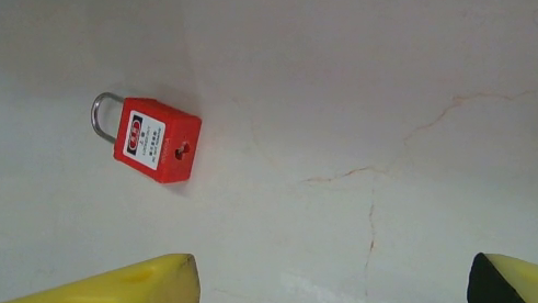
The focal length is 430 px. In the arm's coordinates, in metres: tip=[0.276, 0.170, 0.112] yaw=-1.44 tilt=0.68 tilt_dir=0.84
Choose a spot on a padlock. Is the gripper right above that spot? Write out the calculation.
Padlock: pixel (155, 143)
Where the gripper would land: (444, 208)
Error right in the image ≈ -0.155 m
Error up in the image ≈ 0.025 m
Image right, in the arm's axes = (cos(yaw), sin(yaw)) = (cos(-1.44), sin(-1.44)) = (0.130, -0.991)
Image up, in the arm's axes = (-sin(yaw), cos(yaw)) = (0.991, 0.130)
Move = error right · image right + error up · image up = -0.155 · (0.130, -0.991) + 0.025 · (0.991, 0.130) = (0.005, 0.157) m
Target = tip + move = (0.276, 0.170) + (0.005, 0.157) = (0.281, 0.327) m
Length of the move = √(0.005² + 0.157²) = 0.157 m
Lined up (within 0.02 m)? 0.157 ≥ 0.02, so no
